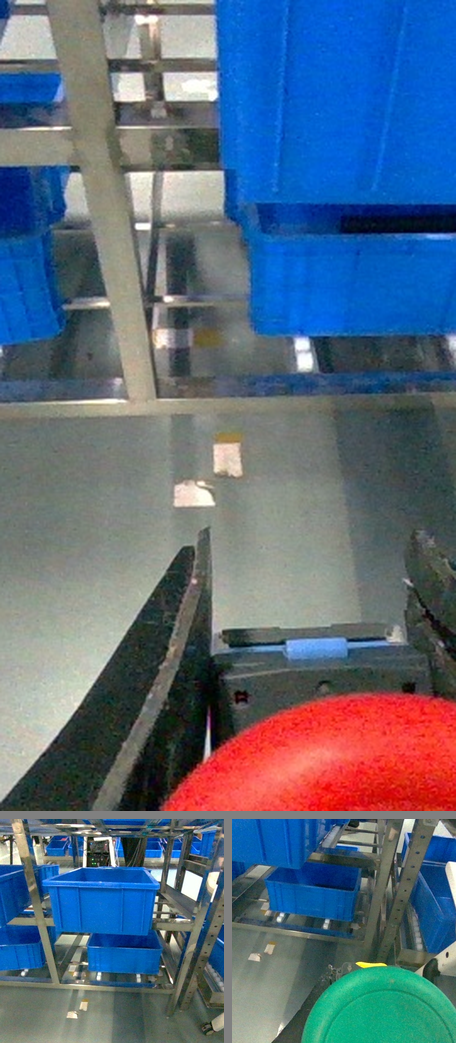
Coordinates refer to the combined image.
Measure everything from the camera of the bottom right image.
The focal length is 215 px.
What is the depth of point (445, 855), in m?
1.469
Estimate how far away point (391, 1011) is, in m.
0.062
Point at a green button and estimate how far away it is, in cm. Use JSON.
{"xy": [386, 1011], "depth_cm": 6.2}
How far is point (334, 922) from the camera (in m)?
1.389
